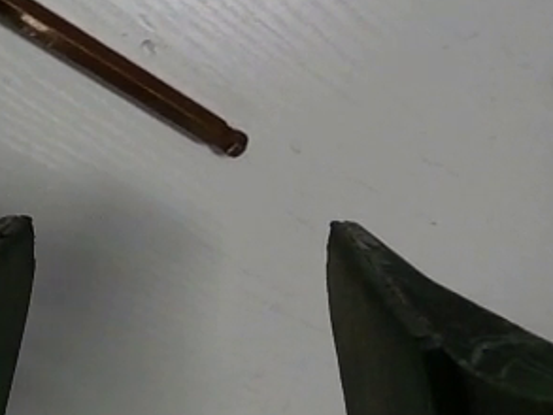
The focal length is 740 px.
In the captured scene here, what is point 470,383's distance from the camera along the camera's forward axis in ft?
0.230

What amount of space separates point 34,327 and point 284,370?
0.082 m

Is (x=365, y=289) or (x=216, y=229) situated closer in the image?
(x=365, y=289)

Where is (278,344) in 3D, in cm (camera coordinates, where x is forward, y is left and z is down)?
(23.9, 0.0, 4.3)

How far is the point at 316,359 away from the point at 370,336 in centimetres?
14.1

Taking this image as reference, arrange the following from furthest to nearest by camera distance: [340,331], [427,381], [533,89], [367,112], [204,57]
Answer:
[533,89] > [367,112] > [204,57] > [340,331] > [427,381]

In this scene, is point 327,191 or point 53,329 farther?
point 327,191

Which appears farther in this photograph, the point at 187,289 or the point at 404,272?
the point at 187,289

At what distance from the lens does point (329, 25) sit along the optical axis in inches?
8.44

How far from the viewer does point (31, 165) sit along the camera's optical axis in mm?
190

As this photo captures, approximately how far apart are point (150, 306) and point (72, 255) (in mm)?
29

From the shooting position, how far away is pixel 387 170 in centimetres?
23.7

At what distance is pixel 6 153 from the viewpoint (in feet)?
0.612

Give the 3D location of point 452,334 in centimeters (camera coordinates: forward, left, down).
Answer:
(8.9, -2.0, 1.4)

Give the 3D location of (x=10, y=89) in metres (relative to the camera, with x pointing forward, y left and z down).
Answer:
(0.182, 0.068, -0.030)

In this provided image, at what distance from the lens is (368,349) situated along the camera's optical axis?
0.365ft

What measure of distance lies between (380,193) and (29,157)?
0.110 m

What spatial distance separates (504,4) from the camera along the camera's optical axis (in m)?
0.238

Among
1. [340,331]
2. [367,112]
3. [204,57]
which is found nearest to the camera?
[340,331]

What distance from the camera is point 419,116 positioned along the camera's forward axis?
237mm

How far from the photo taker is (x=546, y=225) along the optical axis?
272 mm

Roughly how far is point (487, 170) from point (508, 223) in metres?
0.023

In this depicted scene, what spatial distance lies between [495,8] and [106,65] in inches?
4.99
